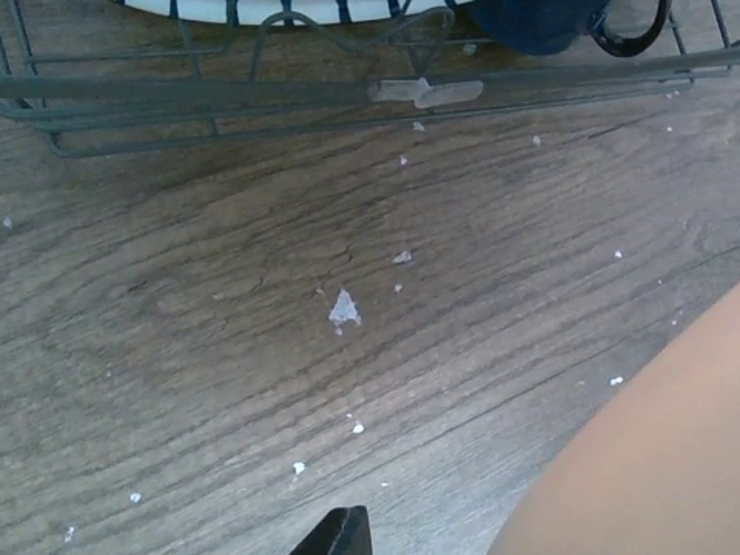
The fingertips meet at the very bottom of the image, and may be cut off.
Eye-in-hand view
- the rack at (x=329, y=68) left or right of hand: left
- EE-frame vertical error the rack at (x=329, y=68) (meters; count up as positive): 0.06
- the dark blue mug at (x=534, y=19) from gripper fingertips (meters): 0.29
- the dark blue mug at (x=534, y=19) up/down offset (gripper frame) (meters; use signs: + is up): 0.08
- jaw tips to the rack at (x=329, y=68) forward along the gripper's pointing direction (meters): 0.27
